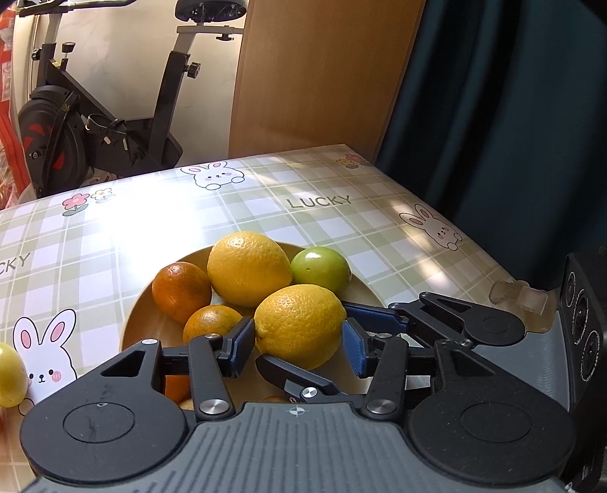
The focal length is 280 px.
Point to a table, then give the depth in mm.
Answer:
(341,212), 347 mm

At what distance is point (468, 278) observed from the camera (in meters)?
0.30

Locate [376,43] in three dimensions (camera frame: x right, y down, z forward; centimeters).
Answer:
(14.5, -38.8, 39.4)

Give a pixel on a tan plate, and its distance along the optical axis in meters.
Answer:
(152, 303), 0.180 meters

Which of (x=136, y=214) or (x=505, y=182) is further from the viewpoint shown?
(x=505, y=182)

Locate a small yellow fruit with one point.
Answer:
[11, 374]

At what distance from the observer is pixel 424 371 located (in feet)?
0.29

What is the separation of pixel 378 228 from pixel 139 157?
34.24 inches

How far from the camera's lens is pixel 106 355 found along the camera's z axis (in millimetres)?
164

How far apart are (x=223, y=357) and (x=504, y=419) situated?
0.09 meters

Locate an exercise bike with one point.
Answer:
(114, 114)

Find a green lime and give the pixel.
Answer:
(320, 267)

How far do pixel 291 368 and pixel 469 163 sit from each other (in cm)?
44.5

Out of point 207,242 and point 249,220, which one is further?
point 249,220

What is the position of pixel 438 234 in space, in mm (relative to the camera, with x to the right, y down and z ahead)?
(194, -29, 355)

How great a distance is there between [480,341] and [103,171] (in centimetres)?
130.2

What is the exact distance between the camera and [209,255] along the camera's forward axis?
0.727 feet

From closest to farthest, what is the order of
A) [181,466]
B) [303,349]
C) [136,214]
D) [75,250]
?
[181,466]
[303,349]
[75,250]
[136,214]

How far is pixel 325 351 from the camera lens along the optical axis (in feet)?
0.47

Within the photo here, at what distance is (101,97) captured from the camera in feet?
2.87

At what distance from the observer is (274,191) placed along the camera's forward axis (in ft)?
1.17

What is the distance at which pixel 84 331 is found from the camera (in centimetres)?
17.1

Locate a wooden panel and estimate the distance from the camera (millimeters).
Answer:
(318, 76), 447 millimeters
